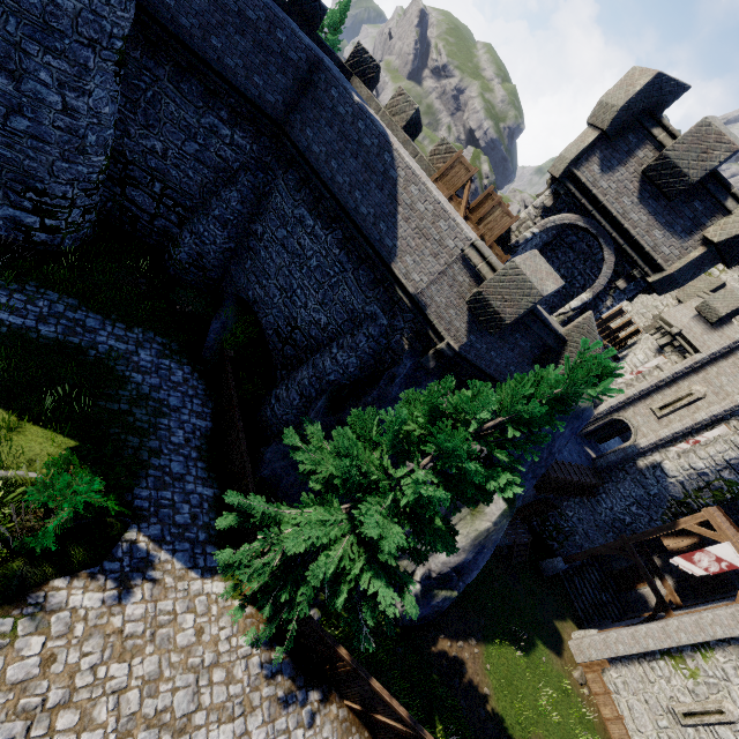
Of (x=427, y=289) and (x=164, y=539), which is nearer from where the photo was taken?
(x=164, y=539)

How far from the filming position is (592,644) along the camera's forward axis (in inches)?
792

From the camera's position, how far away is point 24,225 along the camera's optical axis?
12.6 meters

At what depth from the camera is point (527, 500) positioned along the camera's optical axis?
21031 millimetres

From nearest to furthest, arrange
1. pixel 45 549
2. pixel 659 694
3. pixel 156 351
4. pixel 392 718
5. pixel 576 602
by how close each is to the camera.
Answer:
pixel 45 549 < pixel 392 718 < pixel 156 351 < pixel 659 694 < pixel 576 602

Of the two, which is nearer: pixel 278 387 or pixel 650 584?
pixel 278 387

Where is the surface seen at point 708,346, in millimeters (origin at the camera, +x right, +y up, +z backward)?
(19447, 1292, -21203)

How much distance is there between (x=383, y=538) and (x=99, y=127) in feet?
48.6

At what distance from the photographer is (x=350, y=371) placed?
14008 mm

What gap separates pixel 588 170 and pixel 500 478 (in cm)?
1170

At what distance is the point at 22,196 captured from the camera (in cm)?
1206

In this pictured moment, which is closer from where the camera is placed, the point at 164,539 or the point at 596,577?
the point at 164,539

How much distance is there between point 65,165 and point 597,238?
59.1 feet

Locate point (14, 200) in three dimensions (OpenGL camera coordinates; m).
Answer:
(-11.61, 5.53, -12.08)

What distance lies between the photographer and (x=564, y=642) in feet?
68.0

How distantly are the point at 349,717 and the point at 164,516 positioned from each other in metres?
7.49

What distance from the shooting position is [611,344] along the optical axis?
25859 mm

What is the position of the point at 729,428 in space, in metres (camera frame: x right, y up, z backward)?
(19.38, -3.20, -19.91)

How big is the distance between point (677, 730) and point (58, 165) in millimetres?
34367

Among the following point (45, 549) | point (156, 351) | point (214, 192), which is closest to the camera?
point (45, 549)

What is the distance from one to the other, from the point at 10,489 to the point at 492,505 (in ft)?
44.5

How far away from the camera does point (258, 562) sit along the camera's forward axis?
7.79 m

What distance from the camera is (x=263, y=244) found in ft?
52.2
